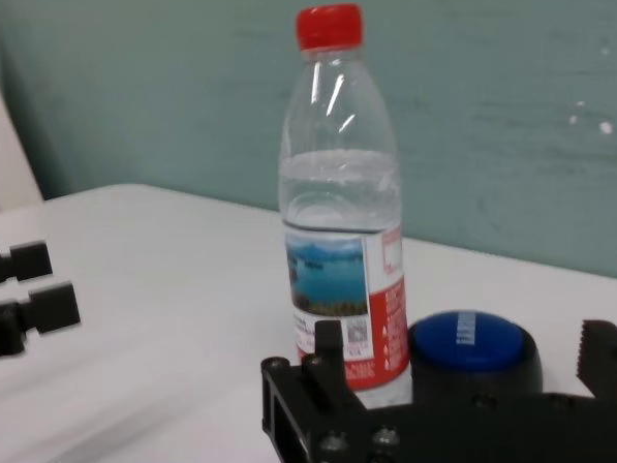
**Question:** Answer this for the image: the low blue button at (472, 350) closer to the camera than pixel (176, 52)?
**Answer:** yes

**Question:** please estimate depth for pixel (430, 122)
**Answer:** 599 mm

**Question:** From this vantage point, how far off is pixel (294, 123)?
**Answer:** 304 mm

